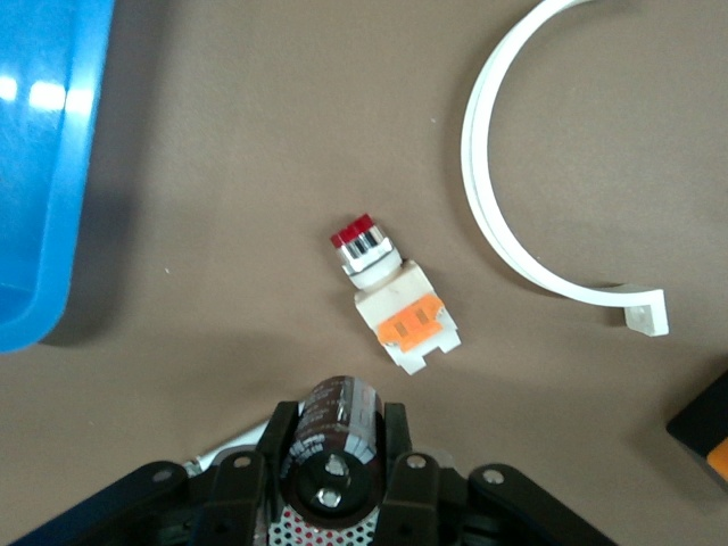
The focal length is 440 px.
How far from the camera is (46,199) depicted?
22.2cm

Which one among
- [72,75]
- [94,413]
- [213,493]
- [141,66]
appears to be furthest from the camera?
[94,413]

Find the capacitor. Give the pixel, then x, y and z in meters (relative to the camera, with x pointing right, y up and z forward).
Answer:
(337, 425), at (-0.009, -0.043, 0.127)

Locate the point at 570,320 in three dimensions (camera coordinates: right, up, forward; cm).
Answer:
(11.5, -2.4, 25.0)

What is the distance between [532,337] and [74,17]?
0.285 meters

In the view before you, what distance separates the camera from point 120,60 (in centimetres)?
21.5

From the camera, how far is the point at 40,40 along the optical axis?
21.0 centimetres

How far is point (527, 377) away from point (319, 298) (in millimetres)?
128

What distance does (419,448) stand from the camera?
0.847 ft

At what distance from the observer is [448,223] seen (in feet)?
0.778

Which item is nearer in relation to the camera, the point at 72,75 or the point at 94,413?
the point at 72,75

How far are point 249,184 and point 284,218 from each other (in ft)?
0.082

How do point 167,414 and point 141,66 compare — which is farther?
point 167,414

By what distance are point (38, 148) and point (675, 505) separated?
0.416 m

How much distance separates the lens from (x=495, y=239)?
0.226 m

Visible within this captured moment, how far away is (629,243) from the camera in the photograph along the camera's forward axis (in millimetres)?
244

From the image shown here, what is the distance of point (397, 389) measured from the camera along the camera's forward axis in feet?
0.825

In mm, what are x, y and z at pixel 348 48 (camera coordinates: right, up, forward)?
(-10, 115, 220)
